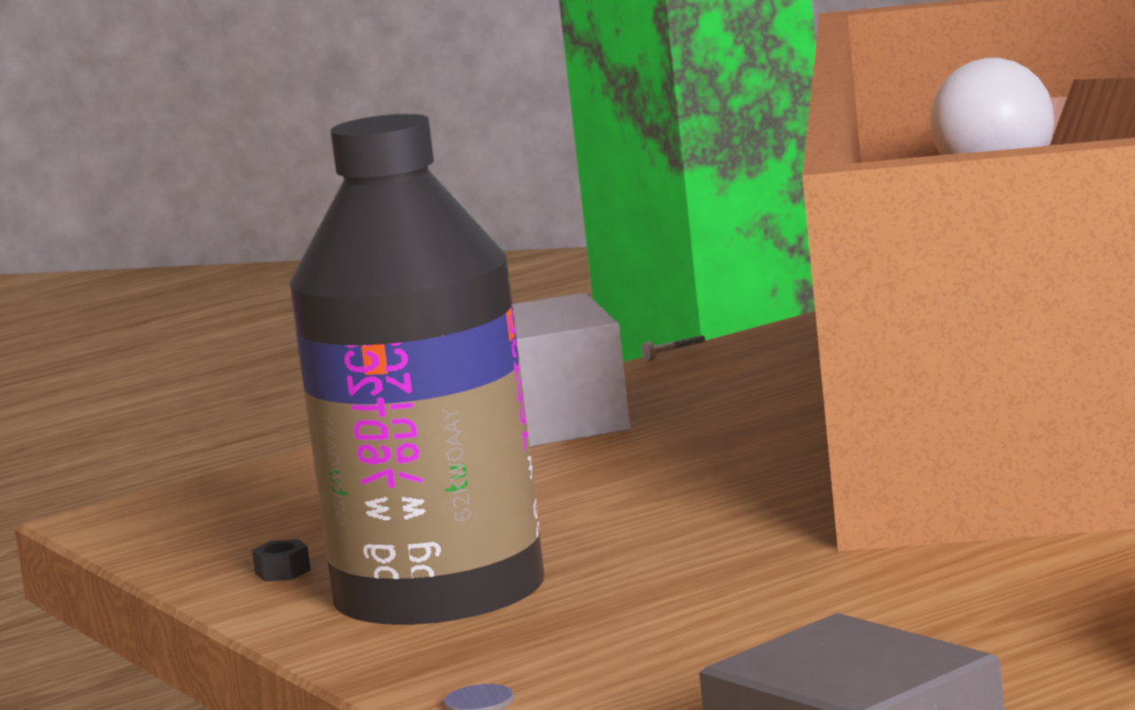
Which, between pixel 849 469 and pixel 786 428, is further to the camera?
pixel 786 428

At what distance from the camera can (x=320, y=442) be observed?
99.6 cm

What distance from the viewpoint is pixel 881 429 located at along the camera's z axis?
1.005 m

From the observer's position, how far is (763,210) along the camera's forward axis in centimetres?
248.8

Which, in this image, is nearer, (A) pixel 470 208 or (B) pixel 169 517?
(B) pixel 169 517

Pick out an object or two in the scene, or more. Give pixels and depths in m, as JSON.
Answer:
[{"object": "bottle", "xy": [413, 391], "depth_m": 0.975}, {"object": "ball", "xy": [990, 109], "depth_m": 1.114}]

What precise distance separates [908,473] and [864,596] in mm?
52

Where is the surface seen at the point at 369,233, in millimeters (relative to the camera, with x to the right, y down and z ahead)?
(-59, -36, 975)

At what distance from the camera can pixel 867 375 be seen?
1.001m

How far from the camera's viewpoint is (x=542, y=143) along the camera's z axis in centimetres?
476.0

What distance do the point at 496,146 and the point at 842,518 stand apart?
12.430 ft

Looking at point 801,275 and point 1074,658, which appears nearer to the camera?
point 1074,658

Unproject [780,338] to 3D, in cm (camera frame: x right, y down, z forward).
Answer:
(8.3, -0.6, 127.3)

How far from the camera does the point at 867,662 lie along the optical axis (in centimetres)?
84.2

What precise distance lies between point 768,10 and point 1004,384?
1488 mm

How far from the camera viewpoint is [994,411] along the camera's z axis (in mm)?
1000

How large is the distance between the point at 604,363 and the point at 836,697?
0.358 meters

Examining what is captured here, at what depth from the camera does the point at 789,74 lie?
2.480m
